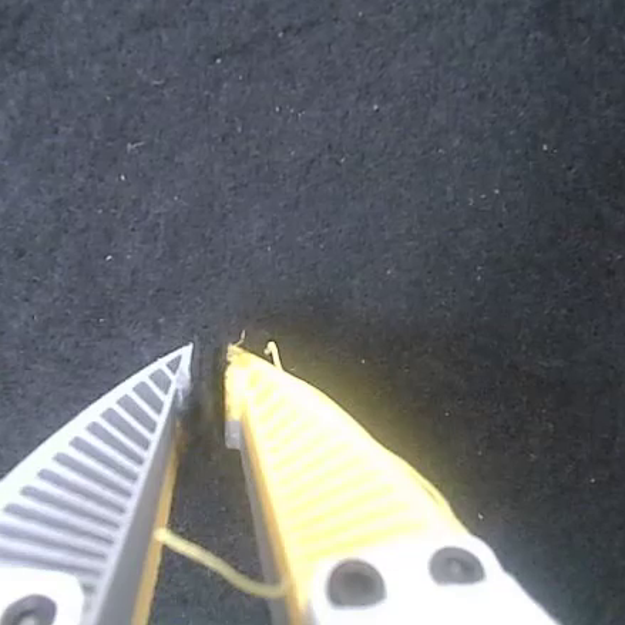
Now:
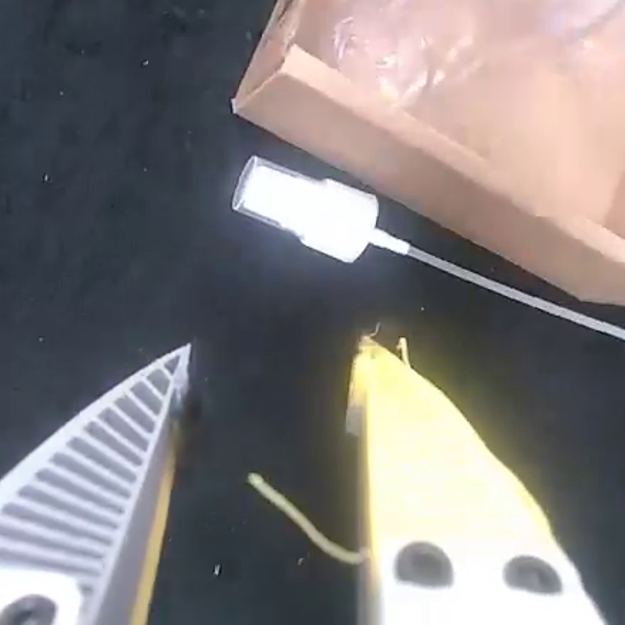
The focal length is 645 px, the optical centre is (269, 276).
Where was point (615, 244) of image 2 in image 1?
out of view
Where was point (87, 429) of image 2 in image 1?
on the gripper
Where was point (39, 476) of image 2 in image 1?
on the gripper
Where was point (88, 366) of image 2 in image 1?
out of view
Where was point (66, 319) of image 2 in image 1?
out of view
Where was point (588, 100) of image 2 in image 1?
out of view
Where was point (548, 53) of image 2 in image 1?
out of view
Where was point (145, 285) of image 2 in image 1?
out of view
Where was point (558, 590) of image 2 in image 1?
on the gripper
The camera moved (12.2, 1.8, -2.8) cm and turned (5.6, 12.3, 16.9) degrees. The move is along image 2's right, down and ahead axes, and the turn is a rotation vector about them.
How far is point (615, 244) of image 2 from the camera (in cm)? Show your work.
In image 1: out of view, so can't triangulate
Depth by eye: about 19.1 cm
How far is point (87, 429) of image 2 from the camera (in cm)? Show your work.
In image 1: it moves with the camera, so can't triangulate
Depth by eye: about 10.3 cm
